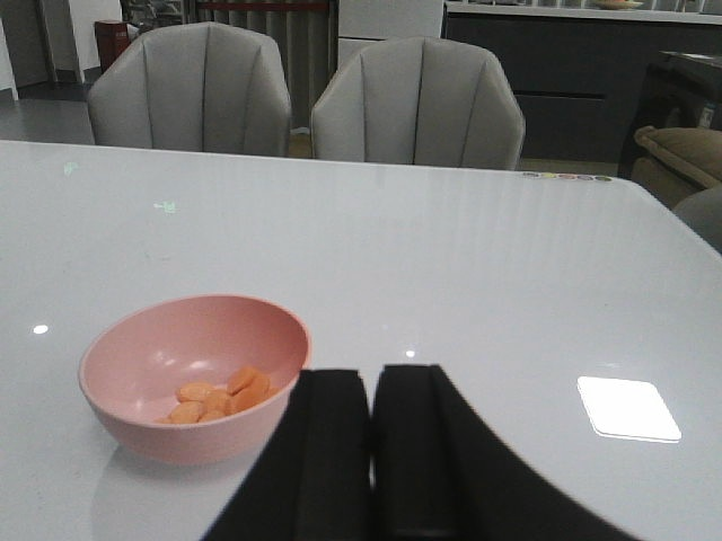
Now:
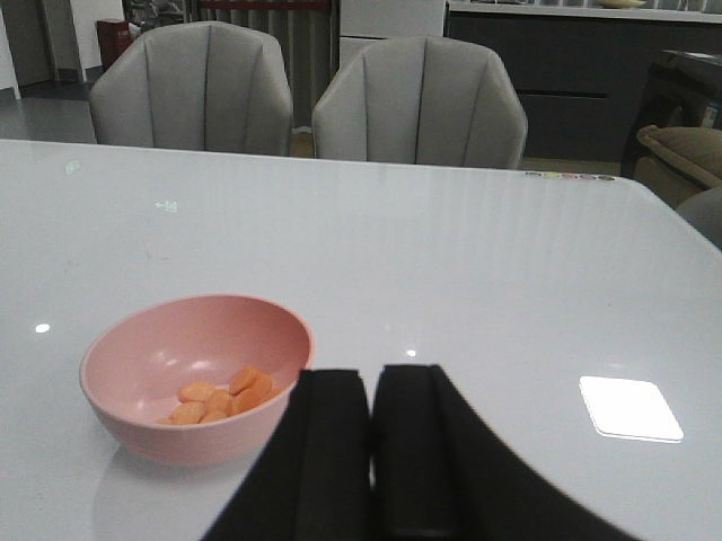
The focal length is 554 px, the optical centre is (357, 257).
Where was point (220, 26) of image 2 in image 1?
[218, 27]
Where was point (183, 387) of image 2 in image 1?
[181, 386]
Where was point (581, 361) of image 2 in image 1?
[579, 361]
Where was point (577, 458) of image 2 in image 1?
[573, 456]
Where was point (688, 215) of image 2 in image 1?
[685, 216]
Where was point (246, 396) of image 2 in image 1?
[244, 395]
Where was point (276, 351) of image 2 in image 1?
[275, 350]
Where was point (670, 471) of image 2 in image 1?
[666, 469]
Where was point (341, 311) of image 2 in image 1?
[339, 311]
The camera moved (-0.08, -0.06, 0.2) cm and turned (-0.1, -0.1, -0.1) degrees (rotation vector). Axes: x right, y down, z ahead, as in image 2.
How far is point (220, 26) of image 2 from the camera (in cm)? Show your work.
Same point in image 1: (218, 27)
Lens distortion: small
With the camera's turn undone = (218, 27) rotated by (0.1, 0.1, 0.1) degrees = (219, 26)
Disparity in x = 219 - 220 = -1 px, too small to triangulate
Estimated depth: about 138.7 cm
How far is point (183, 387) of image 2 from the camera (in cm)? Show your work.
Same point in image 1: (181, 386)
Lens distortion: small
With the camera's turn undone = (181, 386) rotated by (0.1, 0.1, 0.1) degrees = (182, 385)
Disparity in y = 385 - 387 = -2 px, too small to triangulate
Estimated depth: about 37.9 cm
